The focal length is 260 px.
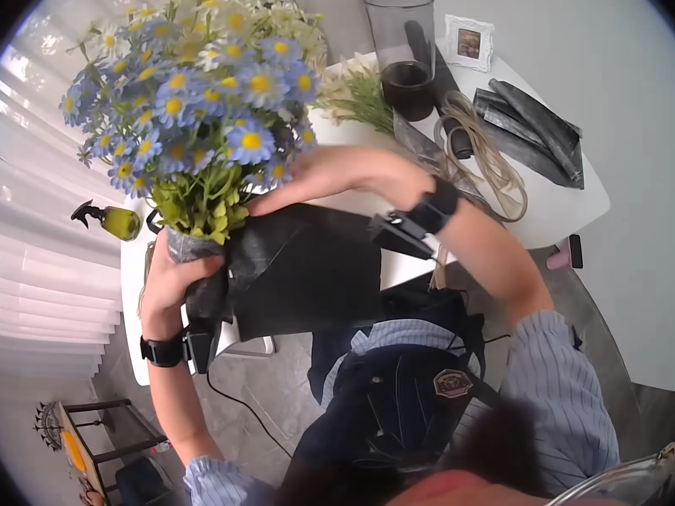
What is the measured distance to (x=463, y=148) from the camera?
1.242 feet

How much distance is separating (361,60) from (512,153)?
1.190ft

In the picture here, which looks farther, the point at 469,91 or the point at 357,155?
the point at 469,91

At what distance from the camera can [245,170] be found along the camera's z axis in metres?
0.172

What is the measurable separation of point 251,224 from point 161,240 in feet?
0.325

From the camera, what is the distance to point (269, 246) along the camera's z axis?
0.257 m

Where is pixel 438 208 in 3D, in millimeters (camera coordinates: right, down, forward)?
(85, -38, 205)

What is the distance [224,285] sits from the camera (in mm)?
260

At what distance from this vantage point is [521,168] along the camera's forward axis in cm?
35.7

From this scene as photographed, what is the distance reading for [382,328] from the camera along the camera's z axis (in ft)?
1.548

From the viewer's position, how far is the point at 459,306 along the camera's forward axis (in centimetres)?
52.5

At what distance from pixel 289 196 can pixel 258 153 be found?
102 mm

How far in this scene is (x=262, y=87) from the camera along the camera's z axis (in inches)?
3.33

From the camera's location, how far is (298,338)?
116.0cm

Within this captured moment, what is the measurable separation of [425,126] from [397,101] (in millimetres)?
89

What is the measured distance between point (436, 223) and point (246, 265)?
19.0cm

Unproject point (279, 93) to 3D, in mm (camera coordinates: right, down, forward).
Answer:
(-24, -65, 89)

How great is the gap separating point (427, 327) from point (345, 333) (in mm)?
164

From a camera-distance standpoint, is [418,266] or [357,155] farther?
[418,266]

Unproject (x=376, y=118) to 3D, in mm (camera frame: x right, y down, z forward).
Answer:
(68, -240, 416)
